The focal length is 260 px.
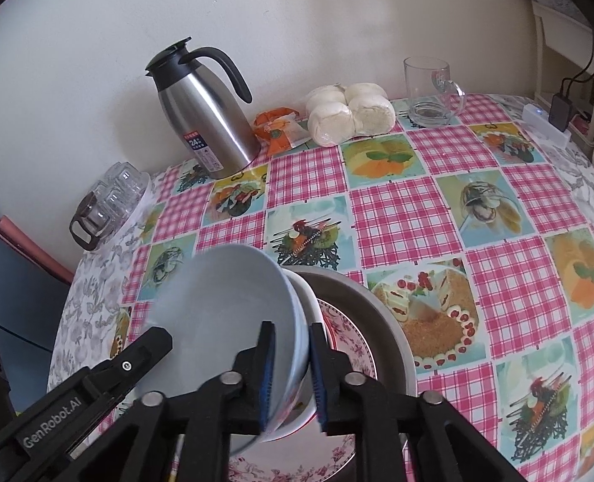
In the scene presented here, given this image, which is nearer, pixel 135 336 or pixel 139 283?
pixel 135 336

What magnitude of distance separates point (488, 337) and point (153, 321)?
11.44 inches

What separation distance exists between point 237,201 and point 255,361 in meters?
0.360

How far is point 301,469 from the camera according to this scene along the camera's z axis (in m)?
0.141

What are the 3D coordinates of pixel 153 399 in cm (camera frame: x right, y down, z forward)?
(-4.3, 4.7, 5.8)

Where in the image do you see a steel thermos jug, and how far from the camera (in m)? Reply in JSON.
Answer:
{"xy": [207, 122], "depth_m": 0.387}

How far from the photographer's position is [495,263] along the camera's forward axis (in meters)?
0.223

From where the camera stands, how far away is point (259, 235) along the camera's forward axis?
1.176ft

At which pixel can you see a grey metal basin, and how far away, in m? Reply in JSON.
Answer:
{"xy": [387, 314], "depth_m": 0.185}

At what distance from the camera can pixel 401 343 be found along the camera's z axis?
165mm

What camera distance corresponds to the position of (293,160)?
428mm

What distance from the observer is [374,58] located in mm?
424

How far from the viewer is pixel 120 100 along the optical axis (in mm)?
459

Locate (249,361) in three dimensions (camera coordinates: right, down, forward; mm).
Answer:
(-17, 44, 85)

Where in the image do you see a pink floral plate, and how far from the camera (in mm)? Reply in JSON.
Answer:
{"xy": [349, 335], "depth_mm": 193}

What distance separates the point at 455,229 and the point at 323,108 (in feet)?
0.875

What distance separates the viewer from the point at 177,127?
0.390 m

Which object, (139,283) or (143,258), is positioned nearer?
(139,283)

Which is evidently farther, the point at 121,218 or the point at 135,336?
the point at 121,218

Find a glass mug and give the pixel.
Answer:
(429, 93)

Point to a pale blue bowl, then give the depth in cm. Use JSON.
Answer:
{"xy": [224, 301], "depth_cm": 15.0}

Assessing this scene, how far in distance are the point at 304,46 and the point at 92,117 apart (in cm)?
57.2

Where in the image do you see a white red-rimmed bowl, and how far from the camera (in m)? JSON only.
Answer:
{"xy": [310, 306], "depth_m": 0.133}
